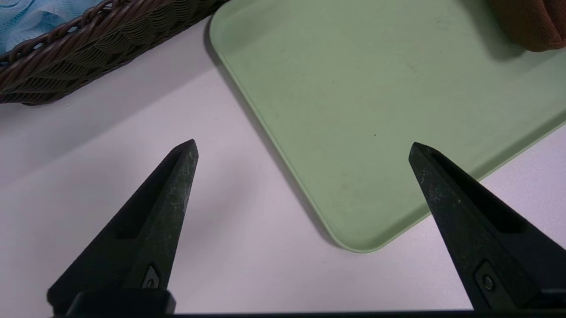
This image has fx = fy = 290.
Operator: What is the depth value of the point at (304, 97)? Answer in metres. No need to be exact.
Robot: The distance from the camera to the point at (304, 97) is 0.27 m.
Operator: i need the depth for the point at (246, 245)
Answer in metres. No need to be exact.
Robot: Measured from the camera, the point at (246, 245) is 0.26 m away.
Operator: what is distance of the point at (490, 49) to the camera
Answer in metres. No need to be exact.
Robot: The distance between the camera and the point at (490, 49) comes out to 0.29 m.
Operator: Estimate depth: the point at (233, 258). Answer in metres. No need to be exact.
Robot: The photo places the point at (233, 258) at a depth of 0.26 m.
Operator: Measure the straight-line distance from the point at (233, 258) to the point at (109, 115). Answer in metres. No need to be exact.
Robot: The direct distance between the point at (233, 258) and the point at (109, 115) works out to 0.18 m.
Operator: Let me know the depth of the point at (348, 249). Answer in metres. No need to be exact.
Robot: The point at (348, 249) appears at a camera distance of 0.25 m.
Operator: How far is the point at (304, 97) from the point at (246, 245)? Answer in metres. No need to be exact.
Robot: From the point at (304, 97) to the point at (246, 245) it is 0.15 m.
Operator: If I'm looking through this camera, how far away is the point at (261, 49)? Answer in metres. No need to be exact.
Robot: Seen from the camera, the point at (261, 49) lies at a depth of 0.28 m.
